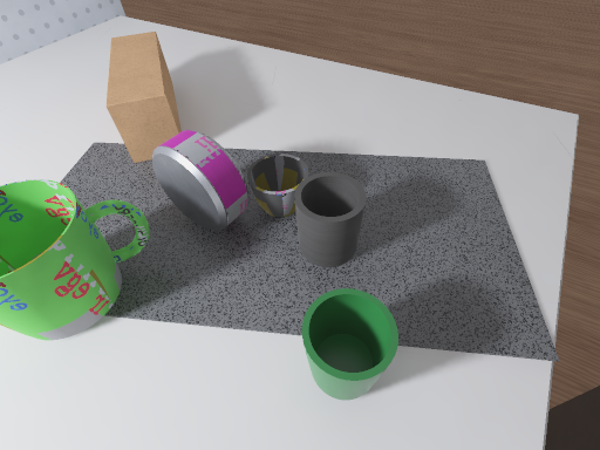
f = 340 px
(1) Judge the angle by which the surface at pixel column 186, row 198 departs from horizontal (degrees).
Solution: 90°
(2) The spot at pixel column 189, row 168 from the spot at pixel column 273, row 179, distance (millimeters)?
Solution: 100 mm
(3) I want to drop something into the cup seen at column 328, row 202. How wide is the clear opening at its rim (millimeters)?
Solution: 44 mm
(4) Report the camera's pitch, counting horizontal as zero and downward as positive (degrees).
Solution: 49°
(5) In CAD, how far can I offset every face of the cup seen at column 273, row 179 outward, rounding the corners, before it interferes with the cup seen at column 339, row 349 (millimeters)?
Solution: 107 mm
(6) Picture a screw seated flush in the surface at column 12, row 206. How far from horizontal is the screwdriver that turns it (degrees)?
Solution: 1°
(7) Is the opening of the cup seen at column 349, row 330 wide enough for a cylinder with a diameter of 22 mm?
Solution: Yes
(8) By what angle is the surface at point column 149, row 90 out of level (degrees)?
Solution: 1°
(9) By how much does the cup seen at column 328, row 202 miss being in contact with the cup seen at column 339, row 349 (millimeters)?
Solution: 51 mm
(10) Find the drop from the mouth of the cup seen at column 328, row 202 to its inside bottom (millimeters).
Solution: 51 mm
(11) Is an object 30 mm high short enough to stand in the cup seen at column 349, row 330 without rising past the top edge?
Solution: Yes
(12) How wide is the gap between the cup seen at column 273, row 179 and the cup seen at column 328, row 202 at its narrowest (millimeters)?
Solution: 12 mm
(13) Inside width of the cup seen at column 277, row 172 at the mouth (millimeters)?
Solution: 49 mm
